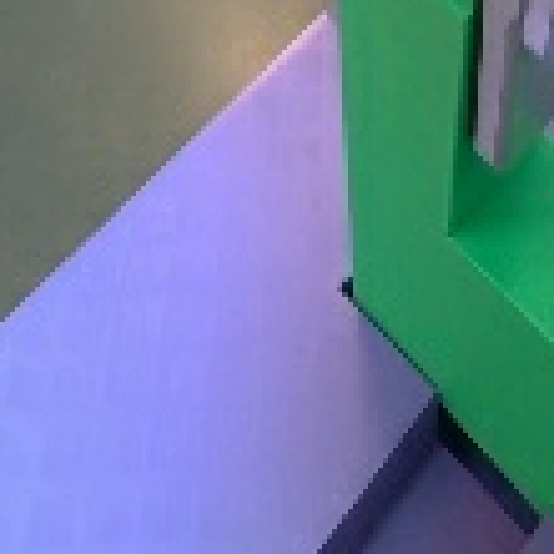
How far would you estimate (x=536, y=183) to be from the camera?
0.160 meters

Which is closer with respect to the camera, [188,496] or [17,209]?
[188,496]

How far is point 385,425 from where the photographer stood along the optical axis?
0.191m

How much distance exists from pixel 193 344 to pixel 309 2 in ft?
0.555

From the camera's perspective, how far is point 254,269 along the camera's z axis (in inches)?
8.59

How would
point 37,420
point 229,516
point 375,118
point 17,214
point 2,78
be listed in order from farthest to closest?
point 2,78, point 17,214, point 37,420, point 229,516, point 375,118

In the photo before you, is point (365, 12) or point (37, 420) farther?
point (37, 420)

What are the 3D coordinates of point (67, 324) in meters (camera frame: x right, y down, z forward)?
(-0.054, 0.009, 0.220)

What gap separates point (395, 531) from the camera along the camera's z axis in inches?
7.88

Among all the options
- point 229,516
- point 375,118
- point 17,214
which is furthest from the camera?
point 17,214

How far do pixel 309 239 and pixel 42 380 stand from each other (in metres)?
0.074

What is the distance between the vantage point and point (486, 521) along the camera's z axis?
197mm

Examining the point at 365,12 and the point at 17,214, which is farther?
the point at 17,214

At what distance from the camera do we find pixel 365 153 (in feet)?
0.540

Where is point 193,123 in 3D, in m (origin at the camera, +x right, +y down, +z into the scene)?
(-0.032, -0.046, 0.321)

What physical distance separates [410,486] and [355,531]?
2.0 centimetres

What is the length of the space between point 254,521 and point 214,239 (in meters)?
0.064

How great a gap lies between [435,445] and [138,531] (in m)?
0.076

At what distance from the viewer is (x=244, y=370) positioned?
20.5 cm

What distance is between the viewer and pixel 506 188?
0.521ft

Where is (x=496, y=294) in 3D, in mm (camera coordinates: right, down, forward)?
(42, 3, 149)

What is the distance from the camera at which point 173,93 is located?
0.330 meters

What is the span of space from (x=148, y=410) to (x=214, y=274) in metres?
0.033
